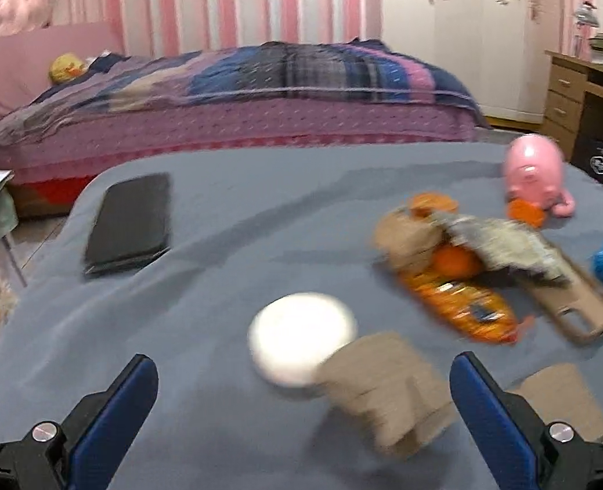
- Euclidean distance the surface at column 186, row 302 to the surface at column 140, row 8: 333.9 cm
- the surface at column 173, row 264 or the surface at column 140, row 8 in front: the surface at column 173, row 264
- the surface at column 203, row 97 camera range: 111.0 cm
